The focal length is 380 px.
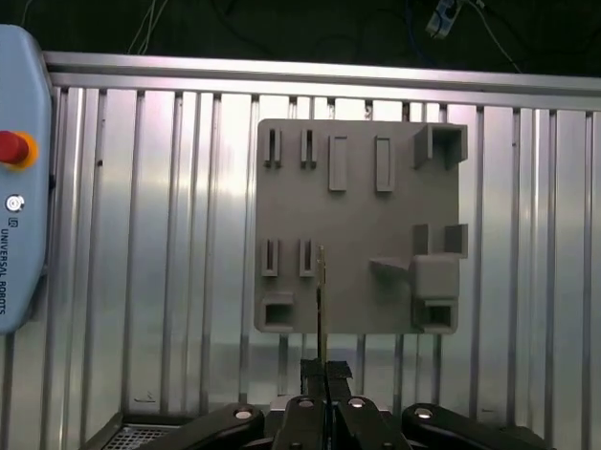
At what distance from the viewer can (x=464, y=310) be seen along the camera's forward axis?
0.391 m

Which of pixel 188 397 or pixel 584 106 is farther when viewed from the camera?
pixel 584 106

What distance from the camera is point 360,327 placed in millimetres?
382

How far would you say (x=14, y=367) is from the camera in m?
0.374

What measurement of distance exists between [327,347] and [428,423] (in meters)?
0.296

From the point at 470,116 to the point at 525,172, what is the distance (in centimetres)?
8.4

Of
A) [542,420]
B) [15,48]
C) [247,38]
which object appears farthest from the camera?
[247,38]

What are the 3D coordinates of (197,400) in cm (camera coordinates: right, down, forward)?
(-10.4, 17.9, 37.9)

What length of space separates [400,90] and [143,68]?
0.889 feet

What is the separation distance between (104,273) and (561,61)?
5.009ft

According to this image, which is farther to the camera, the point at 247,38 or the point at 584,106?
the point at 247,38

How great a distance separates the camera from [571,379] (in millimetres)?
389

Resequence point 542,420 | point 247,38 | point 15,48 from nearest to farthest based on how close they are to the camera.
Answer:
1. point 15,48
2. point 542,420
3. point 247,38

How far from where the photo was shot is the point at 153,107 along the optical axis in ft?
1.296

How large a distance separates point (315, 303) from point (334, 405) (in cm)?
26.6

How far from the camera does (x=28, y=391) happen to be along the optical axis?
372mm

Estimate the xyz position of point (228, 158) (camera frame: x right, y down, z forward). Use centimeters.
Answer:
(-7.5, -6.9, 39.5)

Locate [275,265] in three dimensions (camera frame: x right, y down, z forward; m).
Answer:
(-0.024, 0.038, 0.360)

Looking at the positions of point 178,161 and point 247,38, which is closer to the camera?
point 178,161

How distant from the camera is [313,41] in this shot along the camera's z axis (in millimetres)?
1256

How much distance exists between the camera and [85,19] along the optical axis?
4.114ft

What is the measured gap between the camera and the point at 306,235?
1.259 feet

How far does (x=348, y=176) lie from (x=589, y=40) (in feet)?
4.635
